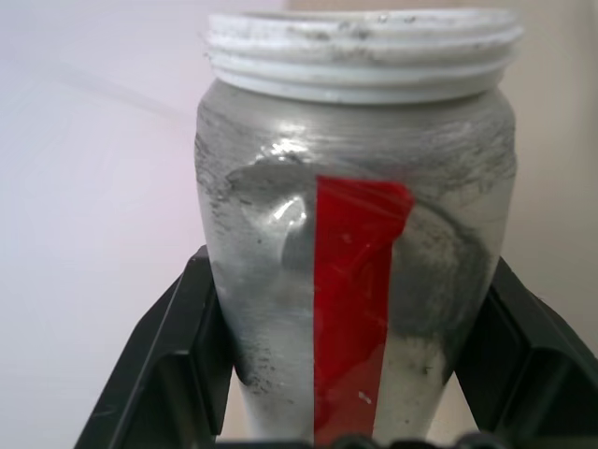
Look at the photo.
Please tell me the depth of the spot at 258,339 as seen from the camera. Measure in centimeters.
6.3 centimeters

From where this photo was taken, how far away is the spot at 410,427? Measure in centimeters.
7.3 centimeters

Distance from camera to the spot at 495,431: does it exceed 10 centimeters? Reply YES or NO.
NO

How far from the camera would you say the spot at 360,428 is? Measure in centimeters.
6.7 centimeters

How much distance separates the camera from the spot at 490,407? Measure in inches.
2.6 inches

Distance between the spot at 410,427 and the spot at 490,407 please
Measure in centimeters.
1.6 centimeters

